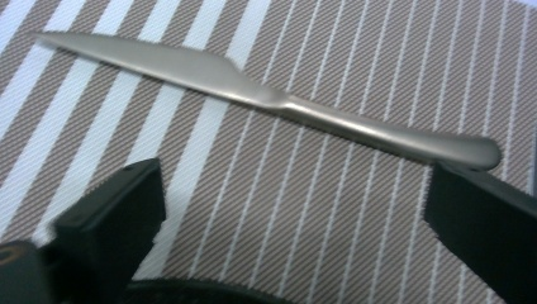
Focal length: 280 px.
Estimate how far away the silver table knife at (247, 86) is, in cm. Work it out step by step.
Real size ≈ 21.7 cm
Opposite edges: (72, 33), (497, 163)
Size in the image = √((497 − 72)² + (163 − 33)²) = 444 px
Distance from the camera = focal length × real size ÷ size in the image = 280 × 21.7 ÷ 444 = 13.7 cm
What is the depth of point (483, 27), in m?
0.154
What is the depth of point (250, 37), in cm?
14.3
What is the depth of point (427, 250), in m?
0.125
